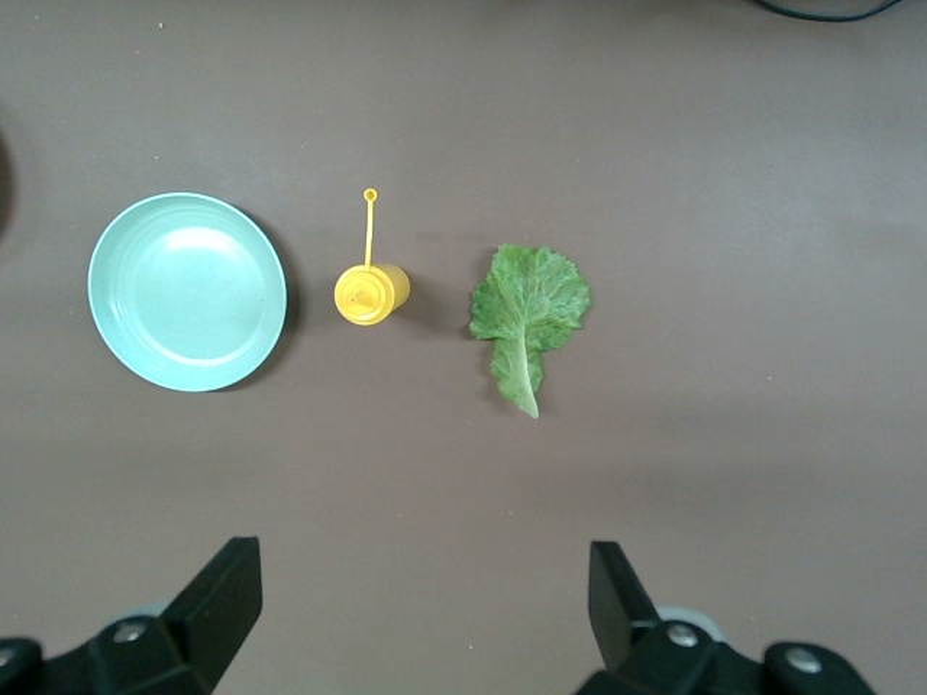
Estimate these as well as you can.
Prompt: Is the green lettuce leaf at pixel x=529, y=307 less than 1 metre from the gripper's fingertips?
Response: Yep.

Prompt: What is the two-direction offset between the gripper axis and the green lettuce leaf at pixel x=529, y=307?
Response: Right 3.0 inches, then up 2.2 inches.

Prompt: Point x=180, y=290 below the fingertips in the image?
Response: Nope.

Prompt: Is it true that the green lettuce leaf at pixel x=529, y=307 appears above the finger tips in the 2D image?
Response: Yep.

